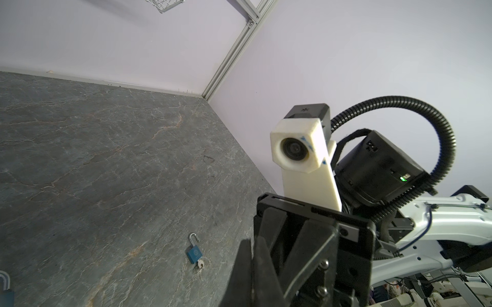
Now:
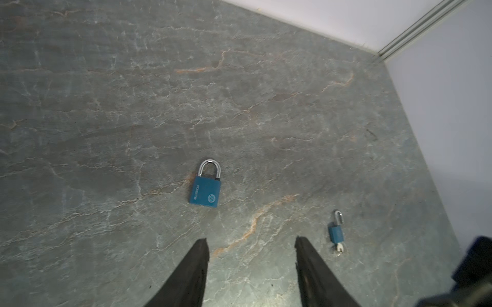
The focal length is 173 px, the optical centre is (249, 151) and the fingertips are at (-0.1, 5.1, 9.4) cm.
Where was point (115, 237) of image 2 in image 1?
out of view
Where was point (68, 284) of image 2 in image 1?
out of view
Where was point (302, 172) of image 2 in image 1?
[146, 219]
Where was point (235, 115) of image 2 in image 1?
[28, 198]
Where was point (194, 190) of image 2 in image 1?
out of view
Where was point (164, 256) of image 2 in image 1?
out of view
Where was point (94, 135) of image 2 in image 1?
out of view
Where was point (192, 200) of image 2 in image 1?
out of view
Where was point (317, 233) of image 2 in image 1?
[176, 265]
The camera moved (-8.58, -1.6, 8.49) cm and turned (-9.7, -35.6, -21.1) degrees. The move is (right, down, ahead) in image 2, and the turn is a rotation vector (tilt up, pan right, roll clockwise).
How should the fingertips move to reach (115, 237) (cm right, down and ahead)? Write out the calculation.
In image 1: out of view, so can't triangulate
Depth by eye ≈ 19.5 cm
Right of the camera ≈ -15.1 cm
Down from the camera ≈ 9.2 cm
Offset = (right, down, depth) − fingertips = (-15.1, 9.2, 19.5) − (-0.1, 5.1, 9.4) = (-15.0, 4.1, 10.1) cm
Between the fingers? no
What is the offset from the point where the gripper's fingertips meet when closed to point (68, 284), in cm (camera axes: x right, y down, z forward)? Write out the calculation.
In image 1: out of view, so can't triangulate
Depth by eye ≈ 17.1 cm
Right of the camera ≈ -17.9 cm
Down from the camera ≈ 12.3 cm
Offset = (right, down, depth) − fingertips = (-17.9, 12.3, 17.1) − (-0.1, 5.1, 9.4) = (-17.8, 7.2, 7.7) cm
Between the fingers? no
